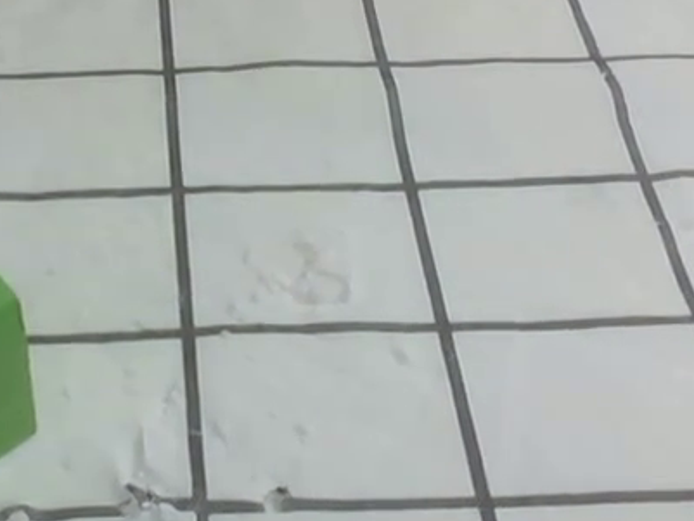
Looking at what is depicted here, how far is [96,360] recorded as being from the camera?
263 millimetres

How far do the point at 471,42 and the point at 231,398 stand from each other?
0.363 feet

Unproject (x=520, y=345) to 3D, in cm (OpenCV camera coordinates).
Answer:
(2.9, 1.4, 27.3)

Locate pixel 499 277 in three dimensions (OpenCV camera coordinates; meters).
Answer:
(0.027, 0.003, 0.285)

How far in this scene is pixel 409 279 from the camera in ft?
0.928

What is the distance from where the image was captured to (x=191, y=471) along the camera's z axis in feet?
0.814

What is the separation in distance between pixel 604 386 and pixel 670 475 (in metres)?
0.019

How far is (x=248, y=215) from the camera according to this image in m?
0.291

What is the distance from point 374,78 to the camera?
0.323 meters

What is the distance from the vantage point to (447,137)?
0.312 m

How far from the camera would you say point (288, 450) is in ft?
0.831

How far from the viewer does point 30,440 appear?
0.818ft

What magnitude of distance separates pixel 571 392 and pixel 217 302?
0.202 feet

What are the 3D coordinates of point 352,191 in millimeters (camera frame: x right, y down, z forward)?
(1, -13, 298)

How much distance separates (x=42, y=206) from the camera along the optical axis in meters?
0.289
